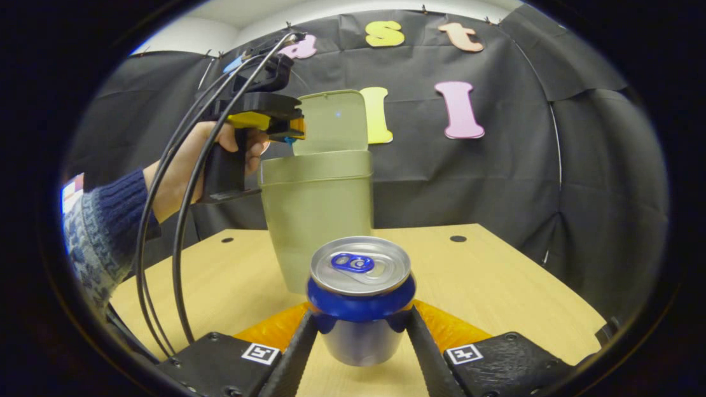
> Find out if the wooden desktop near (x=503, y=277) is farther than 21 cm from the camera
Yes.
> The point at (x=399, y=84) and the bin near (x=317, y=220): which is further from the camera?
The farther one is the point at (x=399, y=84).
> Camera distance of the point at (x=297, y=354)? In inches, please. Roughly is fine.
3 in, roughly.
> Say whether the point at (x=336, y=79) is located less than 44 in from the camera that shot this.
Yes.
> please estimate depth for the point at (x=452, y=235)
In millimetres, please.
The depth is 625 mm.
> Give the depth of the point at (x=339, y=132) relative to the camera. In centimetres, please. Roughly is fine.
Estimated at 48 cm.
